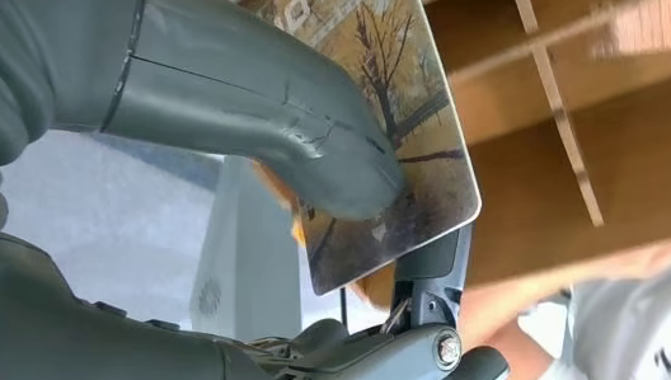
Query: Determine whether the spot at pixel column 581, row 359 is positioned at a distance of less than 0.3m from the camera. Yes or no?
Result: No
Query: Estimate depth: the spot at pixel column 667, row 375. Answer in m. Tell me briefly.
Result: Maybe 0.63m.
Query: Is the spot at pixel column 245, row 211 at less than 2.5m from the camera? Yes or no?
Result: Yes
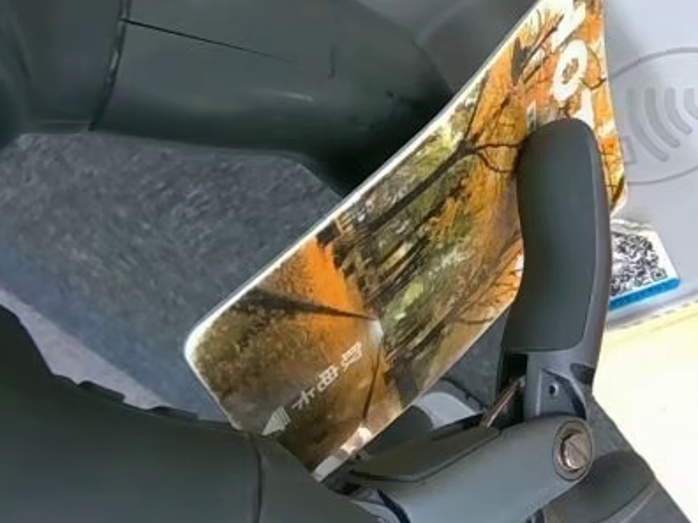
Query: Determine whether the spot at pixel column 140, row 344 is positioned at a distance of less than 2m from the camera. Yes or no?
Result: Yes
Query: Estimate depth: the spot at pixel column 53, row 194. Answer in m. Tell me briefly.
Result: Maybe 1.26m.
Query: Is the spot at pixel column 194, row 169 at less than 3m from the camera? Yes or no?
Result: Yes
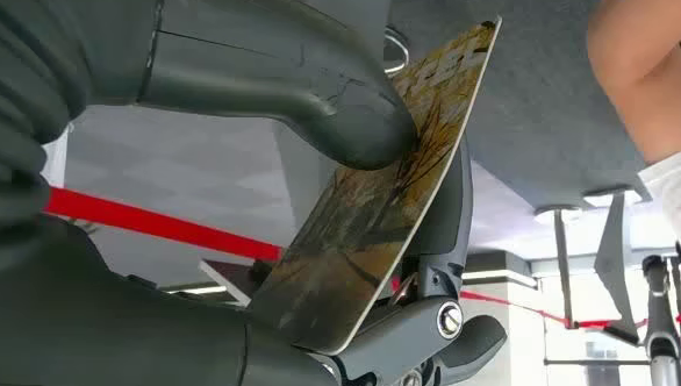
Query: Determine whether the spot at pixel column 221, row 148 is positioned at a distance of less than 2m from the camera. Yes or no?
Result: No
Query: Estimate depth: the spot at pixel column 547, row 211. Answer in m. Tell me briefly.
Result: Maybe 3.43m.
Query: Is the spot at pixel column 522, row 372 at less than 3m from the camera? Yes or no?
Result: No
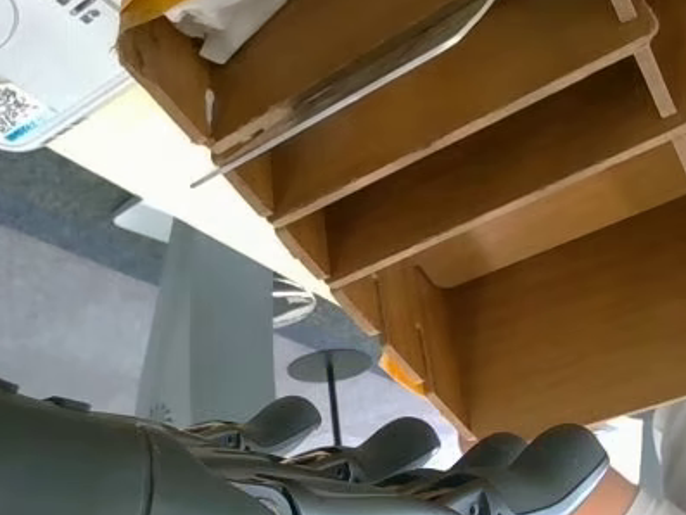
Query: Determine whether the thin flat card seen at column 362, row 75 is positioned at a distance of less than 0.09m from the camera. Yes or no?
Result: No
Query: Estimate depth: the spot at pixel column 258, row 85. Answer in m. Tell me briefly.
Result: Maybe 0.18m.
Query: Is the spot at pixel column 477, row 123 at less than 0.098m from the camera? Yes or no?
Result: No
